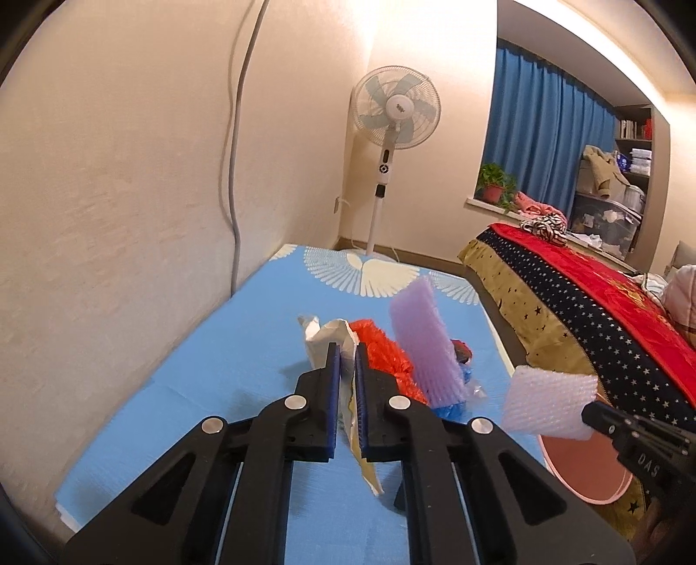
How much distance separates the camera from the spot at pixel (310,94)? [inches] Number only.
21.9
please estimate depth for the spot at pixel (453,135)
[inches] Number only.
52.7
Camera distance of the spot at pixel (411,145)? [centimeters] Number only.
119.6
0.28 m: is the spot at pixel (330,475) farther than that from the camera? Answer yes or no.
no
